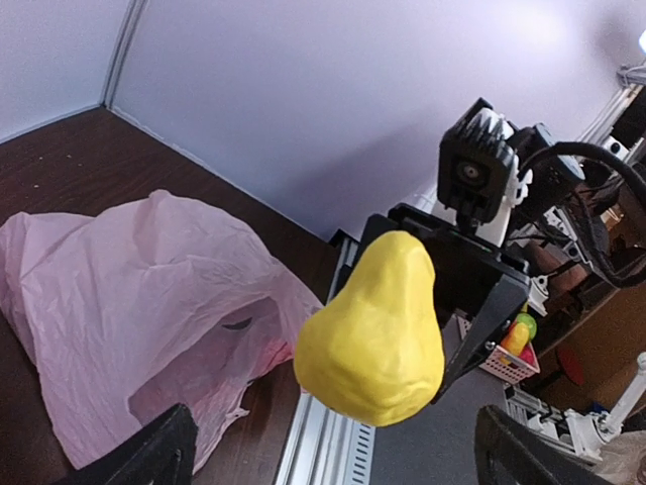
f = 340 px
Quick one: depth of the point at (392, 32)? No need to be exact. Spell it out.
fifty-five centimetres
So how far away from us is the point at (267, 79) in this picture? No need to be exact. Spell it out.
sixty-four centimetres
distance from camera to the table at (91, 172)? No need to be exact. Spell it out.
fifty-one centimetres
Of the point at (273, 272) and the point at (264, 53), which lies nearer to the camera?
the point at (273, 272)
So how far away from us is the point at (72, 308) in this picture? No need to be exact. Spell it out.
eighteen centimetres
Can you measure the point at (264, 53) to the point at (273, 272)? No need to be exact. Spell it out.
fifty-one centimetres
